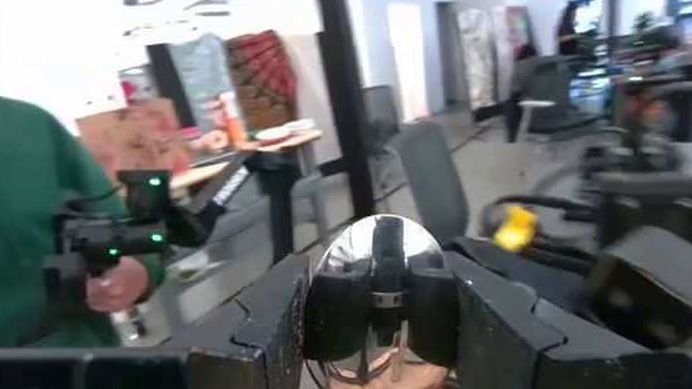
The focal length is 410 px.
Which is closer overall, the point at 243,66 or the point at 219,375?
the point at 219,375

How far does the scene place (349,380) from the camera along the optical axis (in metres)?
0.094

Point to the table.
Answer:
(207, 174)

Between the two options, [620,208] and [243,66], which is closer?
[620,208]

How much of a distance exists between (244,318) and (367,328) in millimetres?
34

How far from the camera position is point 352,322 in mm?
91

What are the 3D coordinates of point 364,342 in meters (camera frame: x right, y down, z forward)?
(0.004, 0.034, 0.092)

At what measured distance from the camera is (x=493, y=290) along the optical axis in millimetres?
81

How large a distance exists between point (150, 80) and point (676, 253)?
10.380 feet

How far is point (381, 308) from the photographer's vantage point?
91mm

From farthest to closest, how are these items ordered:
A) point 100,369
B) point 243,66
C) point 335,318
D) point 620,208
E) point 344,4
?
point 243,66 > point 344,4 > point 620,208 > point 335,318 > point 100,369

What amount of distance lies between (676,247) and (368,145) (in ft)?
1.505

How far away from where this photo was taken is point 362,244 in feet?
0.324

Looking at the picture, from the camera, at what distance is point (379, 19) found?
14.396 ft

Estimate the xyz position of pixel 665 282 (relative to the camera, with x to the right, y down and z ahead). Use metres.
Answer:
(0.135, 0.037, 0.173)

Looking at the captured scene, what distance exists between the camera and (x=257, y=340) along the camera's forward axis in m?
0.061

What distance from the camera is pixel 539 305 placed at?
7.3cm

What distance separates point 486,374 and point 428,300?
0.018 m
